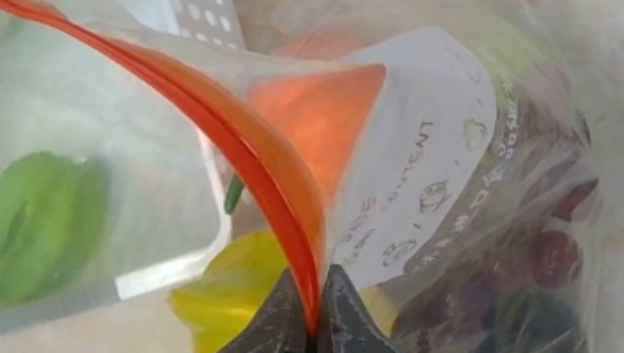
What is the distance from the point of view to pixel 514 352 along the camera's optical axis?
1.005 feet

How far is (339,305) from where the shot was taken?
0.116 metres

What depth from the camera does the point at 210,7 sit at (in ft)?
1.257

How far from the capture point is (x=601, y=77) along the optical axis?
0.337 m

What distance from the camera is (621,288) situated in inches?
13.20

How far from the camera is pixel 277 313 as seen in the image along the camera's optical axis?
114 mm

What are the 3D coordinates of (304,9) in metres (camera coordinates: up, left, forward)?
(0.086, 0.004, 0.395)

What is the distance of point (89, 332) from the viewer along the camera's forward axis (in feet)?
1.490

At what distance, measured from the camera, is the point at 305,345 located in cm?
10.5

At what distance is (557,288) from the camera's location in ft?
1.004
